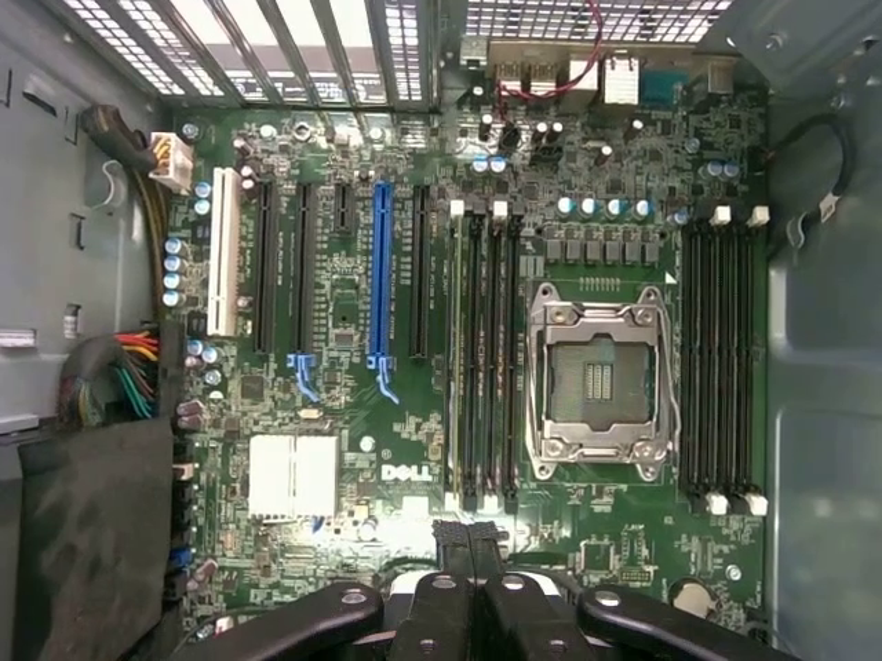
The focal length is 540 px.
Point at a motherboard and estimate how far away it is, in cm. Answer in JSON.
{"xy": [466, 316], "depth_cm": 29.1}
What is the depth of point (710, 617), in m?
0.288
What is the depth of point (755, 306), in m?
0.293
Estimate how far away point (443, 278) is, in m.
0.293
